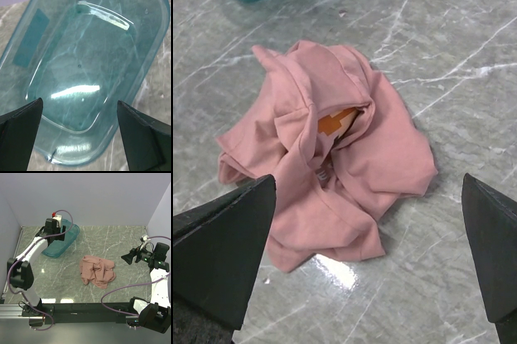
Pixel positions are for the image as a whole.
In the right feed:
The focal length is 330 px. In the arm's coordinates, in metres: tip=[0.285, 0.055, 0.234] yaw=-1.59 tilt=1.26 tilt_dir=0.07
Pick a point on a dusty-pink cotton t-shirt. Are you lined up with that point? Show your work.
Dusty-pink cotton t-shirt: at (380, 153)
Going straight down, the gripper lands at: (429, 235)
Offset right in the picture ≈ -0.043 m
Offset up in the picture ≈ 0.081 m
Picture right, in the arm's axes = (cos(yaw), sin(yaw)) = (cos(-1.59), sin(-1.59)) = (-0.019, -1.000)
Picture up, in the arm's axes = (-sin(yaw), cos(yaw)) = (1.000, -0.019)
Move = offset right · picture right + offset up · picture up = -0.043 · (-0.019, -1.000) + 0.081 · (1.000, -0.019) = (0.082, 0.041) m
Goal = tip + move = (0.285, 0.055) + (0.082, 0.041) = (0.367, 0.096) m
Length of the move = √(0.082² + 0.041²) = 0.092 m
Lined up (within 0.02 m)? 0.092 ≥ 0.02, so no
